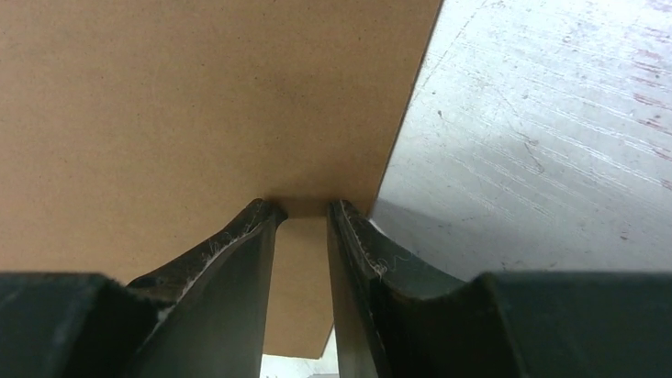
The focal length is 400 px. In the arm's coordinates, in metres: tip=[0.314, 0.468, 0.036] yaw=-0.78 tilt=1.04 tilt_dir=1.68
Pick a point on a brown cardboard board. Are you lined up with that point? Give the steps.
Brown cardboard board: at (169, 77)
Where the gripper would land if lowered straight down: (303, 205)
Gap right in the picture ≈ -0.024 m
Gap up in the picture ≈ 0.048 m
Picture right, in the arm's axes = (cos(yaw), sin(yaw)) = (cos(-0.78), sin(-0.78)) = (0.711, -0.703)
Picture up, in the arm's axes = (-sin(yaw), cos(yaw)) = (0.703, 0.711)
Move = gap right * picture right + gap up * picture up = -0.024 * (0.711, -0.703) + 0.048 * (0.703, 0.711) = (0.017, 0.051) m
Goal = tip + move = (0.314, 0.468) + (0.017, 0.051) = (0.331, 0.519) m
Distance to move = sqrt(0.017^2 + 0.051^2) = 0.054 m
Lined up (within 0.02 m)? 0.054 >= 0.02, so no
